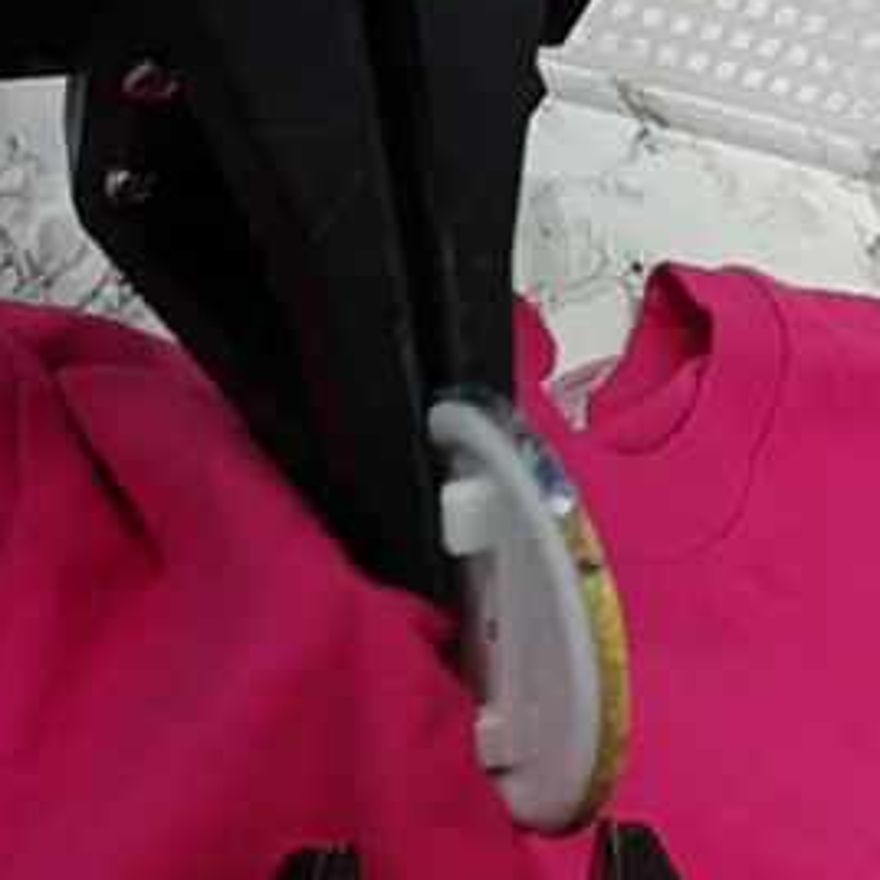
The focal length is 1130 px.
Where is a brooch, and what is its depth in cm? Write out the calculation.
Position in the image: (530, 658)
Edge pixels: (505, 401), (574, 833)
Size in the image = √((574 − 505)² + (833 − 401)²) = 437 px
Real size ≈ 3.8 cm
Distance = focal length × real size ÷ size in the image = 1130 × 3.8 ÷ 437 = 9.8 cm
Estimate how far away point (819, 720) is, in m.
0.195
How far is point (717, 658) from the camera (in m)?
0.203
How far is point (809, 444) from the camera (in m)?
0.251
